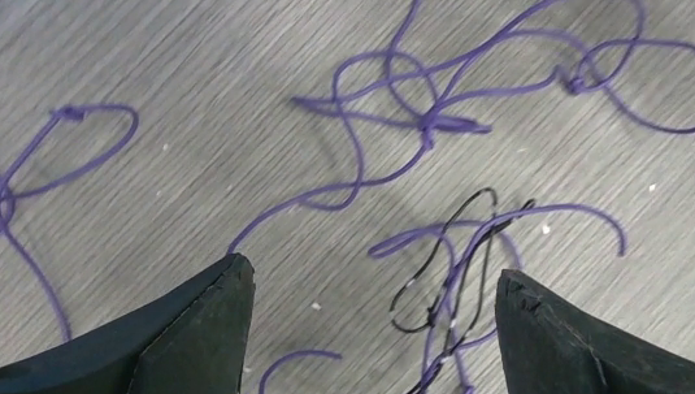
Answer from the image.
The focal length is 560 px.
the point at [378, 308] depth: 213 mm.
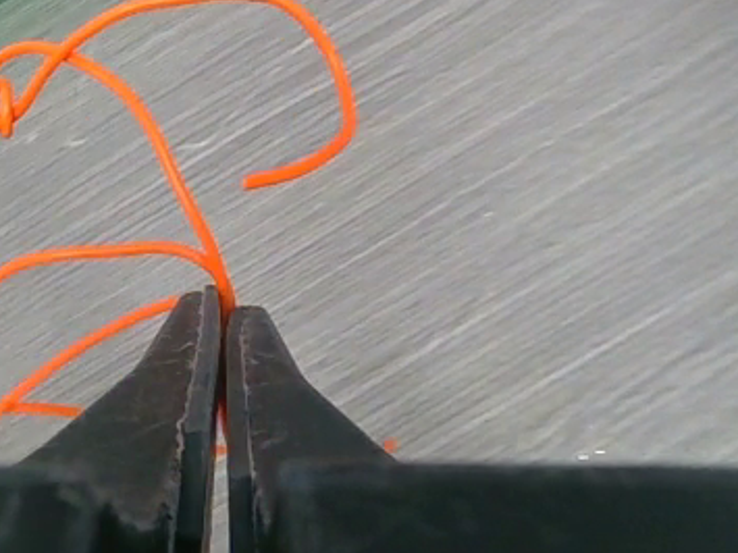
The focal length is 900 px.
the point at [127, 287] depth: 318 mm.
